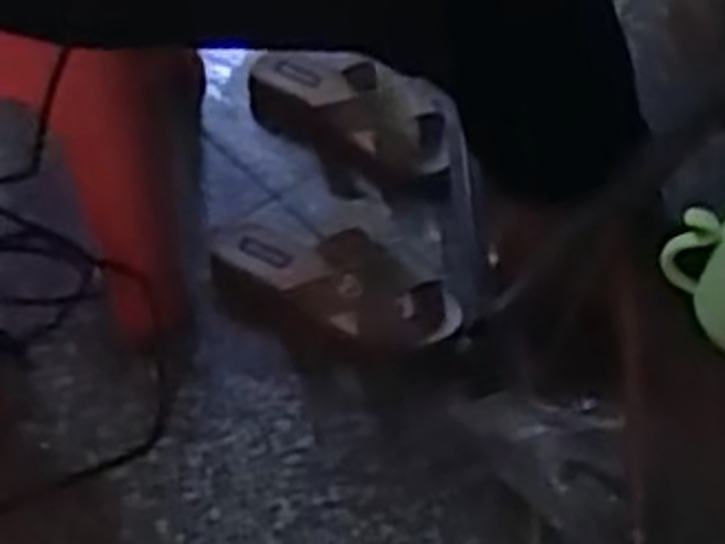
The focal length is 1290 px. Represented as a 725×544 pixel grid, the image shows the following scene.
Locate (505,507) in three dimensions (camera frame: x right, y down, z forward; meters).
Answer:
(0.124, 0.205, 1.108)

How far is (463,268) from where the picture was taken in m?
1.348

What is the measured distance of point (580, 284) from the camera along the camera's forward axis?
1043 mm

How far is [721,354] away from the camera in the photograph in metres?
0.780

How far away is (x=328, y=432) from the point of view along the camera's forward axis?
1.200m

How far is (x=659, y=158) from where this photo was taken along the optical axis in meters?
1.041

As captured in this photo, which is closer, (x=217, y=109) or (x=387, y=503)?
(x=387, y=503)

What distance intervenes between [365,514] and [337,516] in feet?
0.083

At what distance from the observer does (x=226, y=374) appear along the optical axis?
48.97 inches

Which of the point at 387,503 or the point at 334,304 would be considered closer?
the point at 387,503

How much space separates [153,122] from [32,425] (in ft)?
0.967

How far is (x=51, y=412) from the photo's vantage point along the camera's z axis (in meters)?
1.236

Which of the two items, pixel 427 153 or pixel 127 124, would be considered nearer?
pixel 127 124

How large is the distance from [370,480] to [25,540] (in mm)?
301

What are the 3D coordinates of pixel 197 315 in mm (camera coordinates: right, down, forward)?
(-163, 44, 1302)

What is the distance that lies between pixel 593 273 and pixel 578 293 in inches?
0.83

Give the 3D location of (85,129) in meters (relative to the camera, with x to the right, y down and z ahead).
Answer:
(-0.241, -0.124, 1.158)

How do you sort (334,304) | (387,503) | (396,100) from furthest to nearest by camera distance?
(396,100) > (334,304) > (387,503)

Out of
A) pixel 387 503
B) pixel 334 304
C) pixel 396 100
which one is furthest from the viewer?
pixel 396 100

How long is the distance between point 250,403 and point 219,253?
7.96 inches

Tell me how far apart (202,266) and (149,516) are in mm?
286

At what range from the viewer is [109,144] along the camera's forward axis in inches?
46.60

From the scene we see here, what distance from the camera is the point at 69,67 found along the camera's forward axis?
1.098 metres
